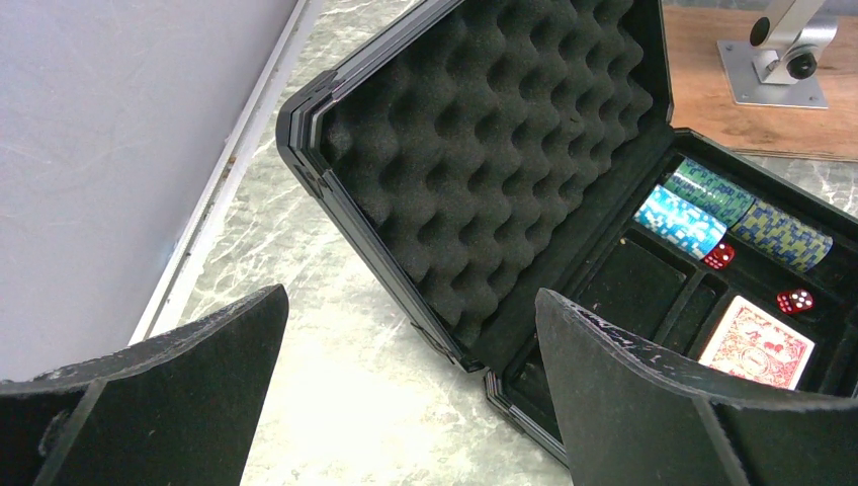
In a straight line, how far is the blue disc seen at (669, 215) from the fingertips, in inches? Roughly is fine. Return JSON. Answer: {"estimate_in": 13}
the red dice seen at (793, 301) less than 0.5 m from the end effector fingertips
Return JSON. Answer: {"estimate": true}
